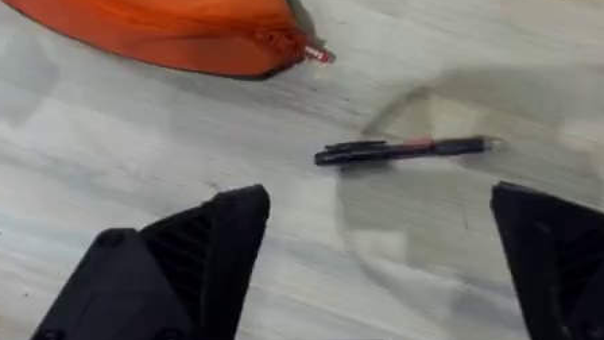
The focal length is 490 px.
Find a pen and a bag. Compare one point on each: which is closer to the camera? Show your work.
Pen: at (405, 150), depth ≈ 36.8 cm
Bag: at (130, 0), depth ≈ 29.7 cm
Depths: 29.7 < 36.8
Answer: bag
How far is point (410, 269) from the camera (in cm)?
38.8
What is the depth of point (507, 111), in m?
0.365
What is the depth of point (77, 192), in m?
0.408
